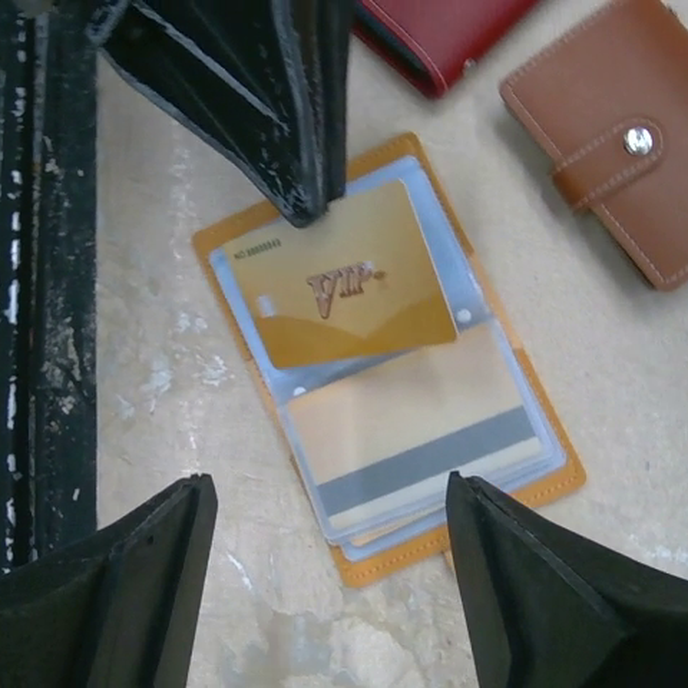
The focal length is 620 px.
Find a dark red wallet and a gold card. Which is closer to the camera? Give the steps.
Dark red wallet: at (432, 36), depth ≈ 24.6 cm
Gold card: at (338, 283), depth ≈ 20.9 cm
Comparison: 20.9 < 24.6
Closer: gold card
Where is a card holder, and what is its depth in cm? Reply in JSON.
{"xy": [562, 480], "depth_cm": 24.1}
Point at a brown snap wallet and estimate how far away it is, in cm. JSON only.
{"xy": [675, 161], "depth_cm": 23.2}
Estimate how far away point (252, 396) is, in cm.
26.1
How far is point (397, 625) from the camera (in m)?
0.245
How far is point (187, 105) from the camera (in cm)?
18.1
